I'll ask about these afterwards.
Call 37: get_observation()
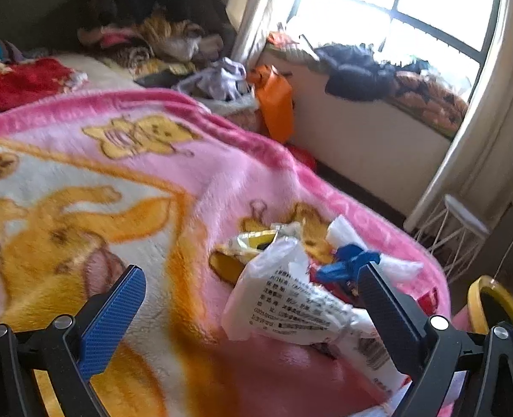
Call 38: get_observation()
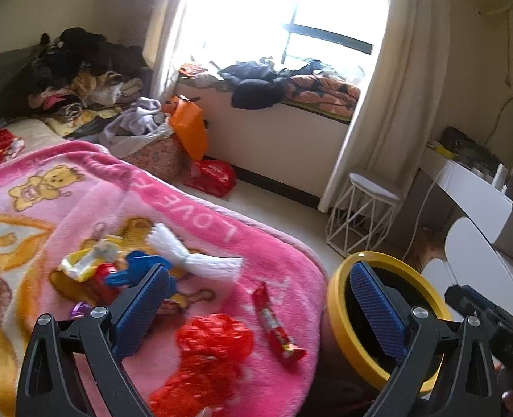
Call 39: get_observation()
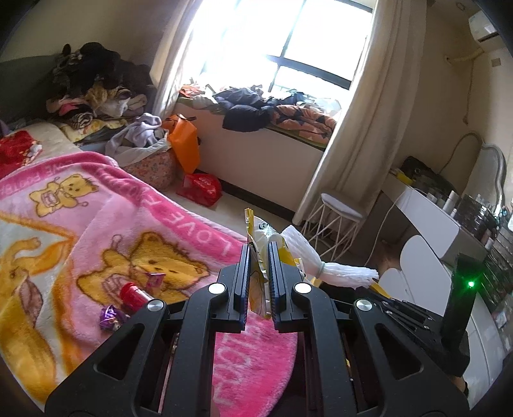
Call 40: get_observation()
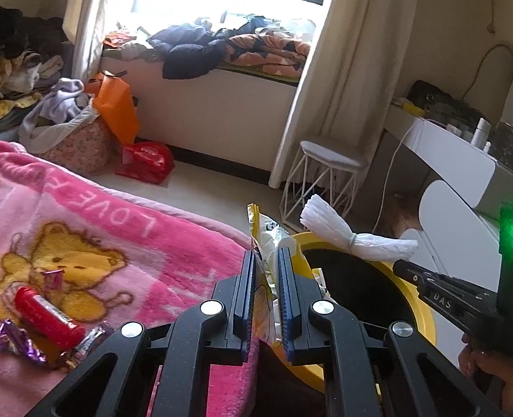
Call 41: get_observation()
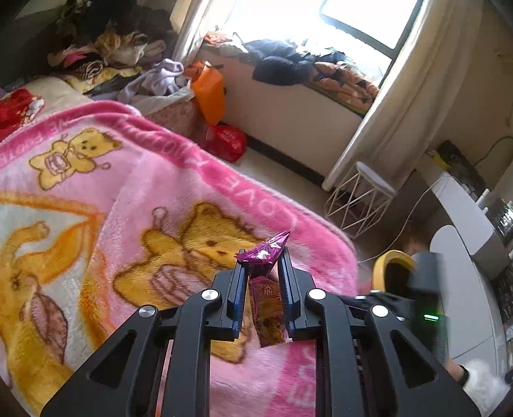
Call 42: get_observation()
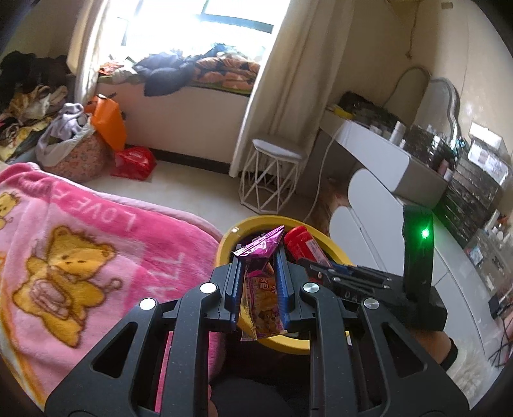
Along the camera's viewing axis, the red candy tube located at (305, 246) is 23 cm out.
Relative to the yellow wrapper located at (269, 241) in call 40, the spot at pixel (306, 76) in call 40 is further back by 91 cm.
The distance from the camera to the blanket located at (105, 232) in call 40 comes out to 32 cm.
